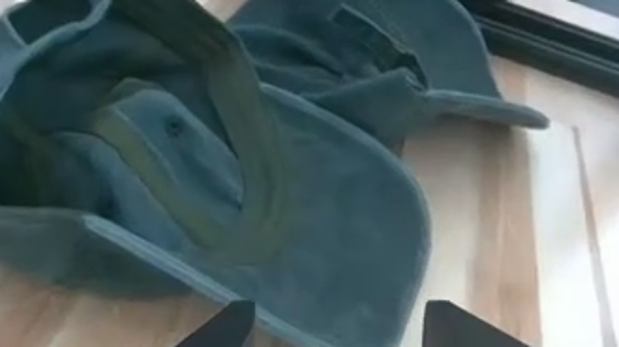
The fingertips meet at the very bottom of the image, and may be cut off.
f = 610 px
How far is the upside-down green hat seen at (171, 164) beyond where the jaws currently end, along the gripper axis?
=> Around 20.8 cm
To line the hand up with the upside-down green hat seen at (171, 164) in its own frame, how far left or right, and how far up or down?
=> Left by 7.1 cm, then down by 2.2 cm
